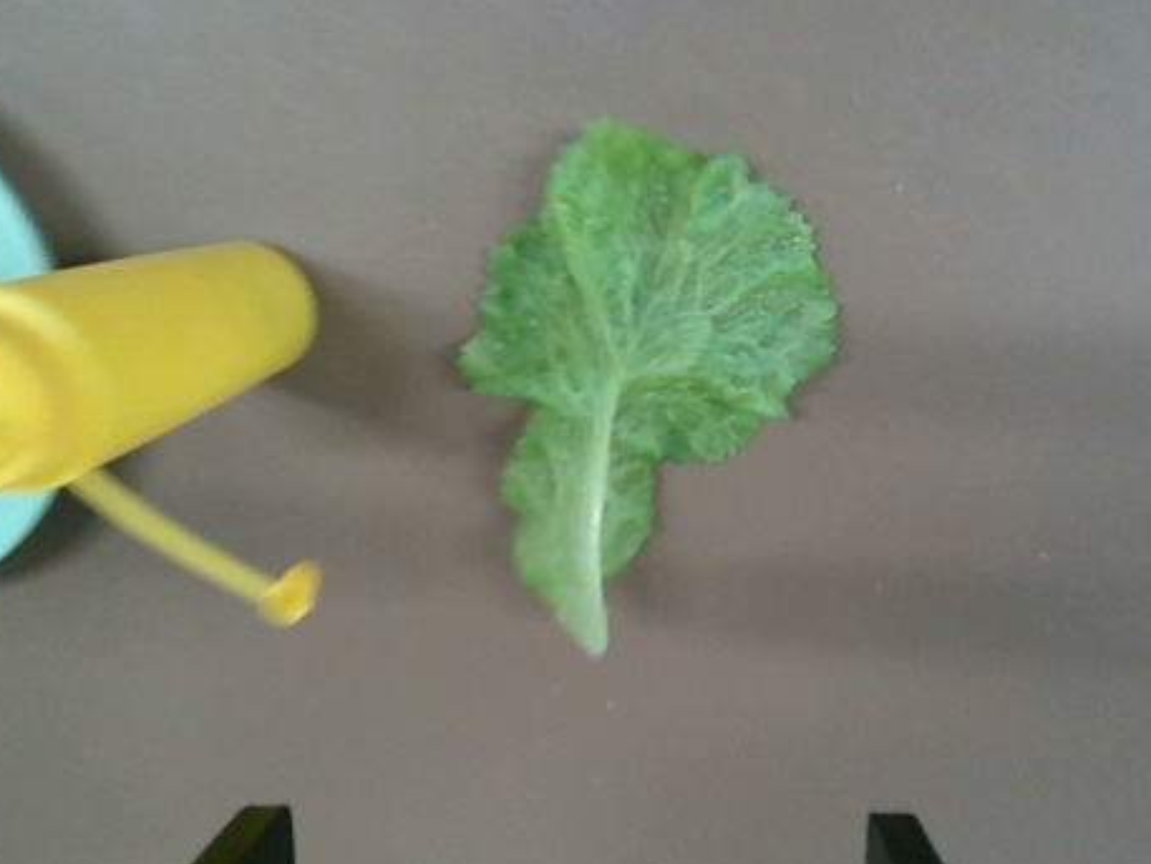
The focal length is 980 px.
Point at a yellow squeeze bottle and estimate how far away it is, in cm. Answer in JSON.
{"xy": [18, 386], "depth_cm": 20.0}
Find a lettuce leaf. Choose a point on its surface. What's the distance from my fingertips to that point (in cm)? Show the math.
Where the fingertips would meet: at (589, 835), depth ≈ 16.4 cm
Lettuce leaf: at (661, 311), depth ≈ 32.3 cm
Ahead = object depth - fingertip depth = 32.3 - 16.4 = 15.9 cm
Right of the fingertips ≈ 1.3 cm
Down from the fingertips ≈ -11.6 cm
Distance = √(ahead² + right² + down²) = √(15.9² + 1.3² + (-11.6)²) = 19.7 cm
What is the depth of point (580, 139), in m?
0.321
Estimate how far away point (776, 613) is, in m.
0.379
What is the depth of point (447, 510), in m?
0.369
